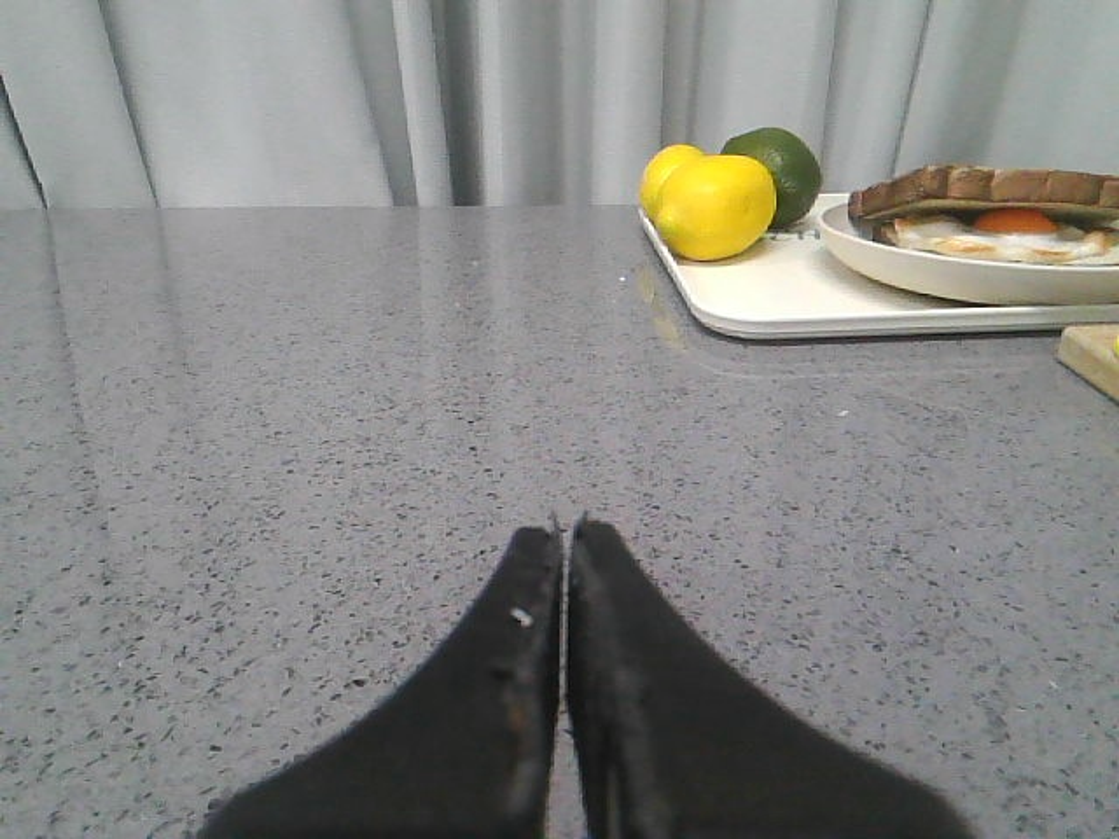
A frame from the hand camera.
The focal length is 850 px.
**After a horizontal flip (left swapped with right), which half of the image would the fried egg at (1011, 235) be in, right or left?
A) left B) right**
A)

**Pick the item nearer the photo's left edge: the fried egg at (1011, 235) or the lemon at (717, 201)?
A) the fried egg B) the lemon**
B)

